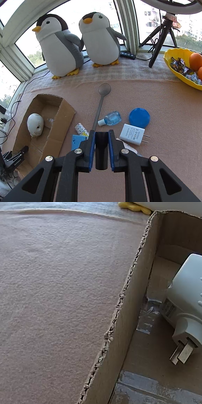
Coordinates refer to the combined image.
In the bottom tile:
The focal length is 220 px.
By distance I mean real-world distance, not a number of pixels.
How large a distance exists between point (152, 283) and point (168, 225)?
0.070 m

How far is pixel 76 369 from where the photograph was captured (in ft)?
0.460

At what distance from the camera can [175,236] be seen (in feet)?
0.723

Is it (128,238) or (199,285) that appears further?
(128,238)

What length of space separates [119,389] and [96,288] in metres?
0.095

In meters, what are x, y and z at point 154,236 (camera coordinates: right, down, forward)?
(0.049, -0.061, 0.186)

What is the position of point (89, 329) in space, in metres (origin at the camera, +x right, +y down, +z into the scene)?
(-0.009, 0.020, 0.163)

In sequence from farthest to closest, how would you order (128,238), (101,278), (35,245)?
(128,238)
(35,245)
(101,278)

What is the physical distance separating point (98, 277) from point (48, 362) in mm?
99

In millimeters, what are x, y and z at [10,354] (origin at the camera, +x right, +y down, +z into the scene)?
(-65, 36, 142)

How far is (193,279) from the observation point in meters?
0.132

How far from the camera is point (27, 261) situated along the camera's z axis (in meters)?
0.217

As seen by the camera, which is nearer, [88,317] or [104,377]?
[104,377]

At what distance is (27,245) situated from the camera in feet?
0.788

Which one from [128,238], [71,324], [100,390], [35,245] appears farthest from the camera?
[128,238]

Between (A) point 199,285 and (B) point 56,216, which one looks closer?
(A) point 199,285

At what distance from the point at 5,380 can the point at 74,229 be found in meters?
0.207

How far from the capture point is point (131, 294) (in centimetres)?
12.4

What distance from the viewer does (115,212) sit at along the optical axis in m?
0.332

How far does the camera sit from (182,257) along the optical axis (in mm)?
230

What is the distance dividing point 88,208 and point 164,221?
166 millimetres

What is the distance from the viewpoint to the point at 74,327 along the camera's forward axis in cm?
16.4

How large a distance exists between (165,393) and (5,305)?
14.5 centimetres
